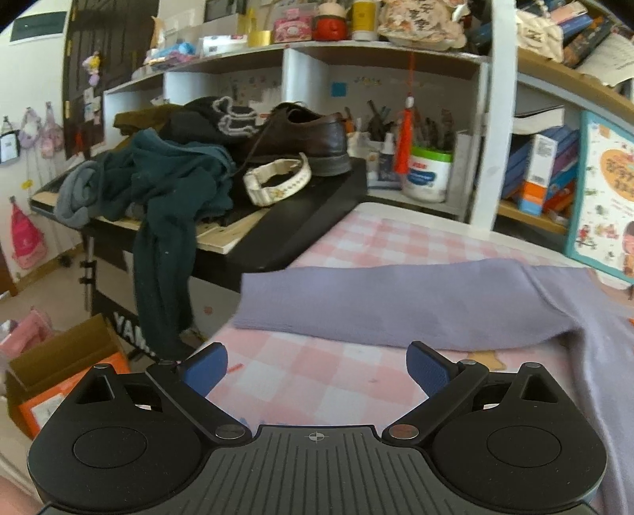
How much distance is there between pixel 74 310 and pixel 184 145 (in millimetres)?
1519

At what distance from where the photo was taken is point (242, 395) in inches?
6.30

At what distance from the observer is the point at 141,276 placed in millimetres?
293

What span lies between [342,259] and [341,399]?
0.173 m

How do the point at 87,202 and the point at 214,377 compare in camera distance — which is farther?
the point at 87,202

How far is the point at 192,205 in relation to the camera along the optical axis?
0.892ft

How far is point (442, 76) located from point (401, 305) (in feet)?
2.156

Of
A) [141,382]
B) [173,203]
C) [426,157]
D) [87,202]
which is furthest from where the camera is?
[426,157]

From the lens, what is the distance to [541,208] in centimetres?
44.6

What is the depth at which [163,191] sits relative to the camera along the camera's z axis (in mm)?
278

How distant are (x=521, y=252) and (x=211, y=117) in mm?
521

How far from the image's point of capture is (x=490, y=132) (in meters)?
0.369

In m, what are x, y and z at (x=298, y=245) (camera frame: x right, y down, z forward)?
(-0.020, -0.031, 0.318)

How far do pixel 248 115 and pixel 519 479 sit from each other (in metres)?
0.528

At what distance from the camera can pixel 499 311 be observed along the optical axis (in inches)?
9.15

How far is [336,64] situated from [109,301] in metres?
0.974

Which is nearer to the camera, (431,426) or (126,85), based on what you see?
(431,426)

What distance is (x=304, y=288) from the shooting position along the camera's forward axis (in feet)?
0.830

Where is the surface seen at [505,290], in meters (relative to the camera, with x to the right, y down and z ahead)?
(0.189, 0.017, 0.255)

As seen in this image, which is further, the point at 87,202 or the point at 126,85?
the point at 126,85

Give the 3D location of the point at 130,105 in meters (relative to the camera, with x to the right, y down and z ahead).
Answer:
(-0.676, -0.606, 0.786)

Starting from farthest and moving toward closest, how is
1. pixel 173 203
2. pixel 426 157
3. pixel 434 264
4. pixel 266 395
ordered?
1. pixel 426 157
2. pixel 434 264
3. pixel 173 203
4. pixel 266 395

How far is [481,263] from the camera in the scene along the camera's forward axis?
0.300m
